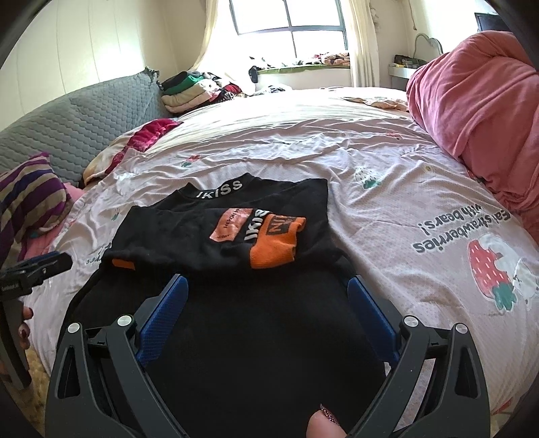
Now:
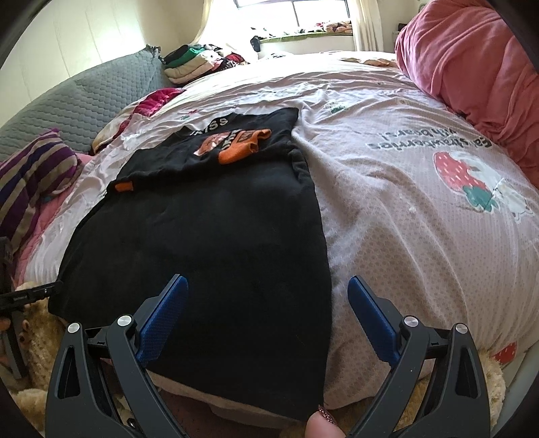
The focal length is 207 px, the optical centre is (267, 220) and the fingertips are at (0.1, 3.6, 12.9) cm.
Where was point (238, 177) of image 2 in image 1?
[276, 293]
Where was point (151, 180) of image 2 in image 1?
[159, 269]
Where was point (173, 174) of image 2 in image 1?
[189, 271]
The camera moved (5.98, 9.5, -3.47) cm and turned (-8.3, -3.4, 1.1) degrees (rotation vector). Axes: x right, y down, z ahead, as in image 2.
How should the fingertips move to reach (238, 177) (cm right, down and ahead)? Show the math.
Same point in image 1: (276, 293)
Lens distortion: small
Without the rotation = (276, 293) rotated by (8.3, 3.4, -1.1) degrees = (289, 261)
Parallax in y = 261 − 177 = 84 px
Pixels from centre = 261 − 220 = 41 px
Depth = (focal length × move down − pixels from centre × move ahead) ÷ parallax = (207 × 9.5 − 41 × (-3.47)) ÷ 84 = (1966.5 − (-142.27)) ÷ 84 = 2108.77 ÷ 84 = 25.1 cm
Right of the camera ≈ -3.7 cm
Down from the camera ≈ -5.4 cm
From the fingertips = (right, down, depth) − fingertips = (-3.7, -5.4, 25.1) − (0.1, 3.6, 12.9) = (-3.8, -9.0, 12.2) cm
Between the fingers? no
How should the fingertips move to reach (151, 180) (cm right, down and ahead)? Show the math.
Same point in image 1: (159, 269)
Lens distortion: too large to triangulate
Depth by eye ≈ 28.7 cm
Right of the camera ≈ -18.5 cm
Down from the camera ≈ -6.4 cm
From the fingertips = (right, down, depth) − fingertips = (-18.5, -6.4, 28.7) − (0.1, 3.6, 12.9) = (-18.6, -10.0, 15.8) cm
Between the fingers? no
